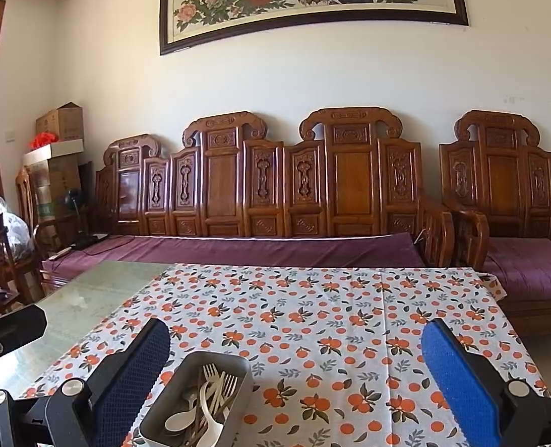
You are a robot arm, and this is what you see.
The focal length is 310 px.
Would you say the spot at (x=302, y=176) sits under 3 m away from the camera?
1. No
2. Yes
2
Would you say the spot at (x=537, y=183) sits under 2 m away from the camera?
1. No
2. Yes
2
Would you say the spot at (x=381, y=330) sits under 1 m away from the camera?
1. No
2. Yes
2
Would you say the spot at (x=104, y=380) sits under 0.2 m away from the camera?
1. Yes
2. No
1
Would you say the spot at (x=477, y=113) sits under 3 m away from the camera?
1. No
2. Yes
2
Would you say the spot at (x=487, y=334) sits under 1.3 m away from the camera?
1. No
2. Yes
2
